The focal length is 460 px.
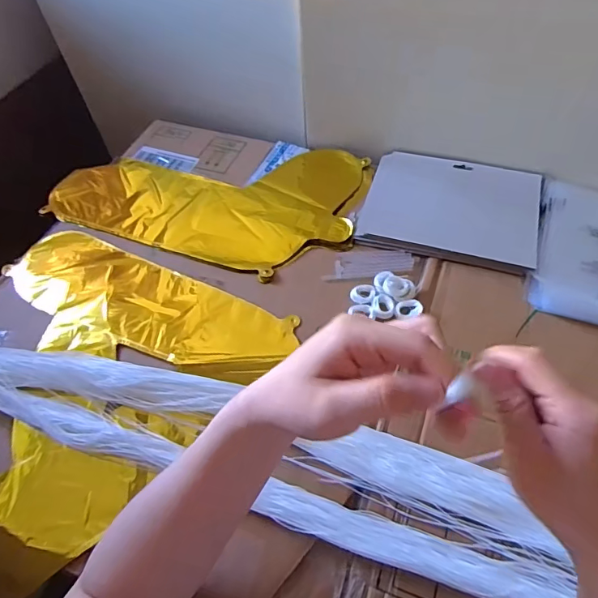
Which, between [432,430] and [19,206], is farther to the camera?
[19,206]

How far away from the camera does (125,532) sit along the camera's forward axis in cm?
31.2

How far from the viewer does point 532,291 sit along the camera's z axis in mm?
507

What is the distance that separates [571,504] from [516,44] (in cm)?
59.4

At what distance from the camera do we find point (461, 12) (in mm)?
593

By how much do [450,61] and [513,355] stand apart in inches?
20.99

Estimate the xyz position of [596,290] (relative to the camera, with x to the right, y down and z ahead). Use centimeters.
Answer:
(32.5, -0.9, 50.8)

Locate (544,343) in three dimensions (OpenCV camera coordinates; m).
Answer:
(0.254, 0.046, 0.480)

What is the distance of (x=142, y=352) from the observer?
19.83 inches

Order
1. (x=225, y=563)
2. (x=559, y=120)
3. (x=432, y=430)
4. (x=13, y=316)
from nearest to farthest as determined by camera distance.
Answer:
(x=225, y=563)
(x=432, y=430)
(x=13, y=316)
(x=559, y=120)

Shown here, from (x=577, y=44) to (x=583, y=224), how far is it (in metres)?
0.228

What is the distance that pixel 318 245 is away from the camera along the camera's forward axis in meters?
0.568

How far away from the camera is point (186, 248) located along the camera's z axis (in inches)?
22.67

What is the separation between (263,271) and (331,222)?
0.359 ft

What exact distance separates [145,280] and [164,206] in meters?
0.137

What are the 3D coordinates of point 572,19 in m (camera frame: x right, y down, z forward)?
(0.335, -0.343, 0.569)

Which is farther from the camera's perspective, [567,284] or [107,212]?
[107,212]

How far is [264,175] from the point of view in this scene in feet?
2.152

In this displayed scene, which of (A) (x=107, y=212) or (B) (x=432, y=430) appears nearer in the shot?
(B) (x=432, y=430)

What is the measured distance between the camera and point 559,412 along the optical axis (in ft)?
0.735

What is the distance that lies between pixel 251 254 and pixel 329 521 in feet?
1.015

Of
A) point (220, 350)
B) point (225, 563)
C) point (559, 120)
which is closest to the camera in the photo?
point (225, 563)

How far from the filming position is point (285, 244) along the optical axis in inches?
22.26
